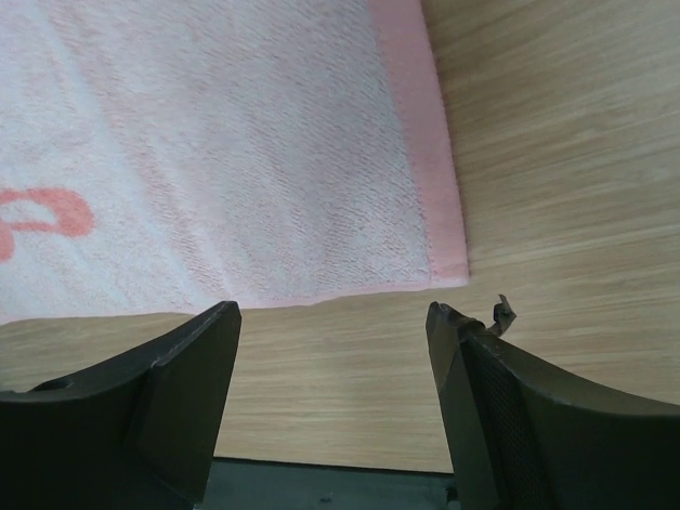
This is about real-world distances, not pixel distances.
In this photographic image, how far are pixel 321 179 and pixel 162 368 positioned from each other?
0.12 meters

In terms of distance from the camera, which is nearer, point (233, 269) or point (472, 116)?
point (472, 116)

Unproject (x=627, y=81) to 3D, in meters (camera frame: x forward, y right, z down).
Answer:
(0.128, 0.088, -0.053)

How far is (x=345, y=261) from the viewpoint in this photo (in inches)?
8.14

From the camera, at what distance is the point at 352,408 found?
28.0 centimetres

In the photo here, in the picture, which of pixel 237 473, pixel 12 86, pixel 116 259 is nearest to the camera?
pixel 12 86

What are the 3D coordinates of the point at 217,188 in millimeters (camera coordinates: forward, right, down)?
(206, -60, -32)

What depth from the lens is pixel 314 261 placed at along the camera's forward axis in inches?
8.40

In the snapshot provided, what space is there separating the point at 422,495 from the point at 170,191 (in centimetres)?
27.6

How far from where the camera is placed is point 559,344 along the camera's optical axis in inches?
7.68

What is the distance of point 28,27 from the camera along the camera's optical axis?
0.610 feet

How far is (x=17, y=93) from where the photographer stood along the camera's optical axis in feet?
0.69

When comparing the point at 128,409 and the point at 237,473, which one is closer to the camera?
the point at 128,409

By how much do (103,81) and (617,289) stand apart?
239 mm

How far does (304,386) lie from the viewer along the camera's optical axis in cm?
28.2

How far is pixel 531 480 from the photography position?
69 mm

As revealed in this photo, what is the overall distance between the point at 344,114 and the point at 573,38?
78mm

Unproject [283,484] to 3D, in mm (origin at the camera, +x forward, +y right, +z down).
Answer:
(380, -51, 208)

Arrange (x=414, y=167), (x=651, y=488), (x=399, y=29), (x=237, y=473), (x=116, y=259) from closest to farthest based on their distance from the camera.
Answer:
1. (x=651, y=488)
2. (x=399, y=29)
3. (x=414, y=167)
4. (x=116, y=259)
5. (x=237, y=473)

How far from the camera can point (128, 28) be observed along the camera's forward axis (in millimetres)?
171

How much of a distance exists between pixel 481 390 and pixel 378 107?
0.11m

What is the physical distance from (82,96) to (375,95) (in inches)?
5.61

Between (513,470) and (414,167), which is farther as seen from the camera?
(414,167)
